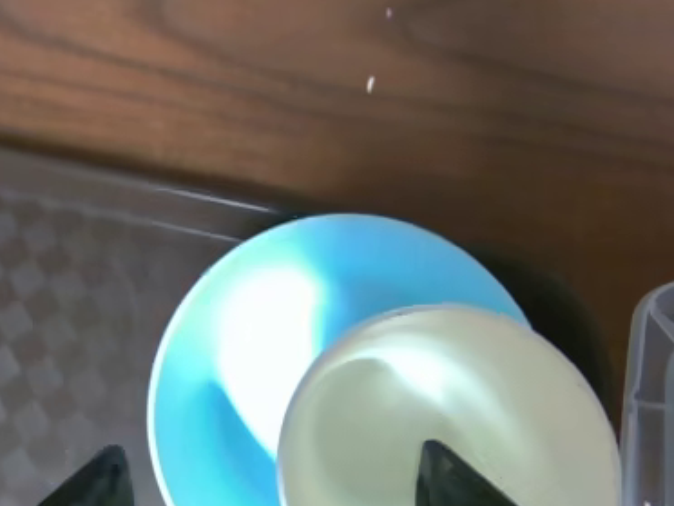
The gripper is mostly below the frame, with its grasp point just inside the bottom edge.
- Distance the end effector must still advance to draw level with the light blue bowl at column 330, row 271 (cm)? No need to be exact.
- 10 centimetres
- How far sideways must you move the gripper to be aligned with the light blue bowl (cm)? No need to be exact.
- right by 2 centimetres
